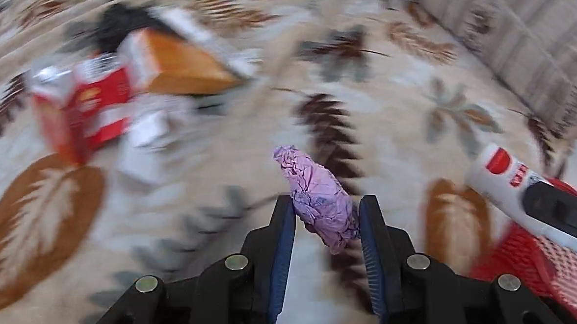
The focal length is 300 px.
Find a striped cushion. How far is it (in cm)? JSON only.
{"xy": [564, 24], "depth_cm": 35.4}
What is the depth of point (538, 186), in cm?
12.5
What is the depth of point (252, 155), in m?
0.25
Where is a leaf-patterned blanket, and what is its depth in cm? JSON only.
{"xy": [360, 82], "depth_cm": 37.9}
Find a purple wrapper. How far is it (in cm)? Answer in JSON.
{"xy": [322, 203], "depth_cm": 11.2}
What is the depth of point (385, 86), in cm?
39.1
